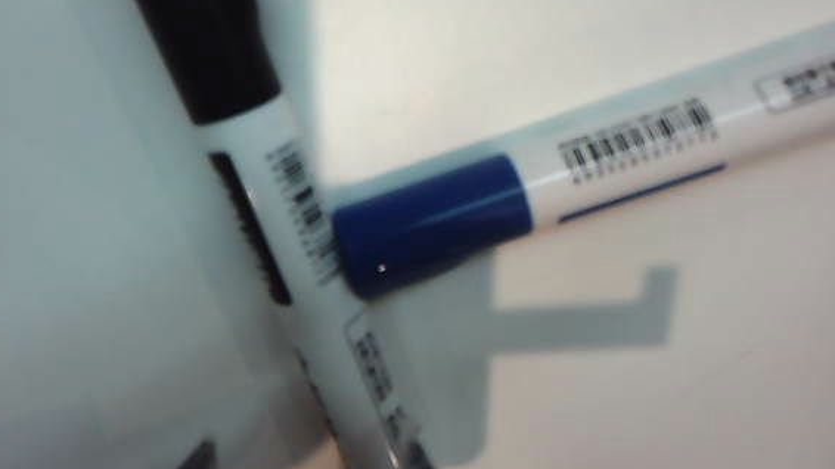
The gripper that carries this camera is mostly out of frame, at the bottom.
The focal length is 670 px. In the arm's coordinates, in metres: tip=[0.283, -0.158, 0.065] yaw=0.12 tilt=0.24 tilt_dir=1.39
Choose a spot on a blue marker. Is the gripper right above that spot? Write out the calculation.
Blue marker: at (663, 134)
Where the gripper would land: (313, 385)
Offset right in the image ≈ 0.056 m
Offset up in the image ≈ 0.044 m
Image right, in the arm's axes = (cos(yaw), sin(yaw)) = (cos(0.12), sin(0.12)) = (0.993, 0.120)
Image up, in the arm's axes = (-sin(yaw), cos(yaw)) = (-0.120, 0.993)
Move = offset right × image right + offset up × image up = 0.056 × (0.993, 0.120) + 0.044 × (-0.120, 0.993) = (0.050, 0.050) m
New position = tip + move = (0.283, -0.158) + (0.050, 0.050) = (0.333, -0.108) m
Length of the move = √(0.050² + 0.050²) = 0.071 m
Lined up (within 0.02 m)? 0.071 ≥ 0.02, so no
